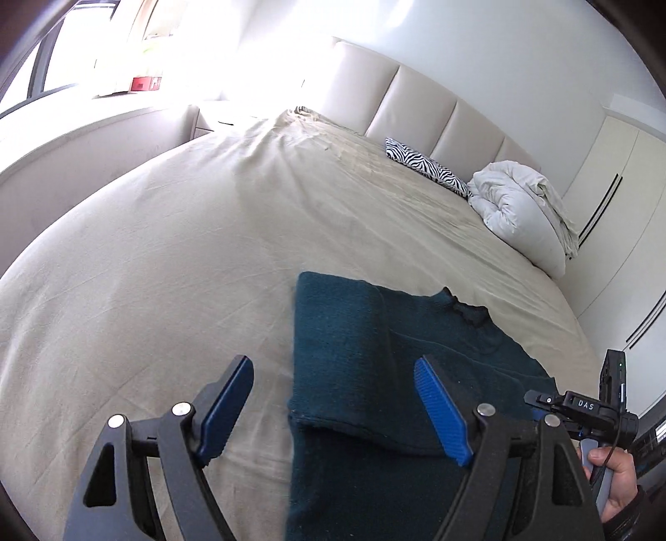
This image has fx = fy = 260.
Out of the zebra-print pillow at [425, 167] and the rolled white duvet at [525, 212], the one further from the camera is the zebra-print pillow.
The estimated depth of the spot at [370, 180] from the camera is 26.3 inches.
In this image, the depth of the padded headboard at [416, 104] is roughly 44.8 inches.
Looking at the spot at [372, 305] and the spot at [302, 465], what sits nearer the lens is the spot at [302, 465].
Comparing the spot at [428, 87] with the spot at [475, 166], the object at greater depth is the spot at [475, 166].
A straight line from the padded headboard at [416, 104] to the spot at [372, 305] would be 57.8 inches long.
